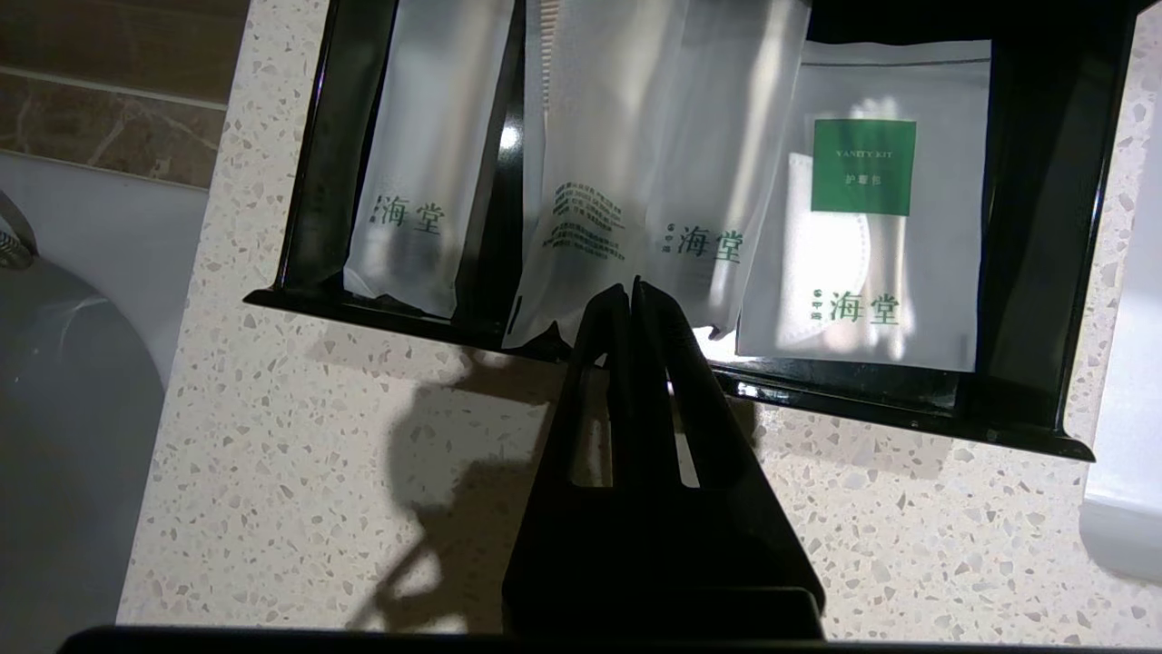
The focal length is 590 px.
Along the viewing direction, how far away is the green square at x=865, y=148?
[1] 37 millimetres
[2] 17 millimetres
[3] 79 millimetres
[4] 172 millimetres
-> [4] 172 millimetres
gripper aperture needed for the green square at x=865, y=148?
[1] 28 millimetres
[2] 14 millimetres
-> [1] 28 millimetres
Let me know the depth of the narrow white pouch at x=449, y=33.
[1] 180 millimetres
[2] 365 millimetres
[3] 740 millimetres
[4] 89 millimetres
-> [1] 180 millimetres
